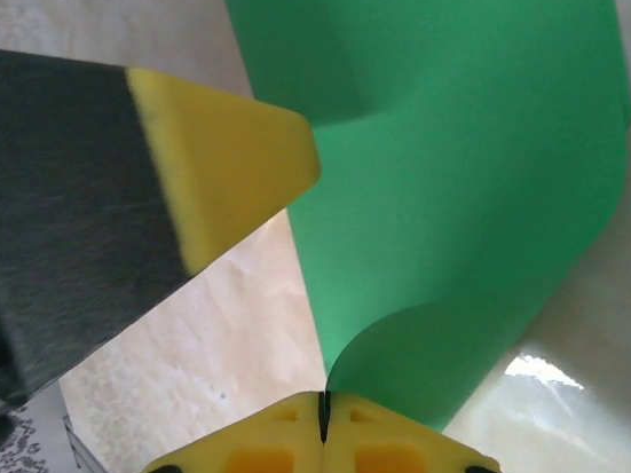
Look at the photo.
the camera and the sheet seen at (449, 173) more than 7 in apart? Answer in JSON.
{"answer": false}
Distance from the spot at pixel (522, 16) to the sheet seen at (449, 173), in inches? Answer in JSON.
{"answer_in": 1.3}
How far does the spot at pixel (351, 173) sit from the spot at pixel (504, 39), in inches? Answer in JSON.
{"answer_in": 1.9}
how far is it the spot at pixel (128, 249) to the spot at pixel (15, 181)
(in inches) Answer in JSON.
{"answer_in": 0.7}
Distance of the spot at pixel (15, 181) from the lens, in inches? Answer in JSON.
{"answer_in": 2.7}
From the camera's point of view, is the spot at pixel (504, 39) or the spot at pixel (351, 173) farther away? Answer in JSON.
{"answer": "spot at pixel (351, 173)"}
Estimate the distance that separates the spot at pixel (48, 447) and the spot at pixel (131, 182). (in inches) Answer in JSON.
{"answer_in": 26.7}
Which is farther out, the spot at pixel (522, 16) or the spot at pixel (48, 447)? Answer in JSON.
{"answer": "spot at pixel (48, 447)"}
